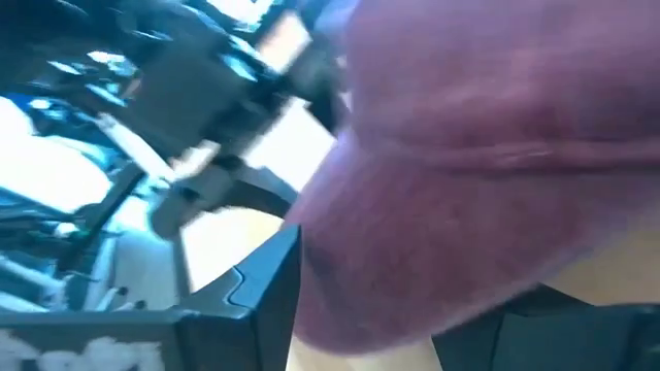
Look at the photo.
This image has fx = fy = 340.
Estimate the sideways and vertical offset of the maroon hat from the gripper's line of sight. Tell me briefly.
1.7 cm to the right and 1.7 cm up, roughly.

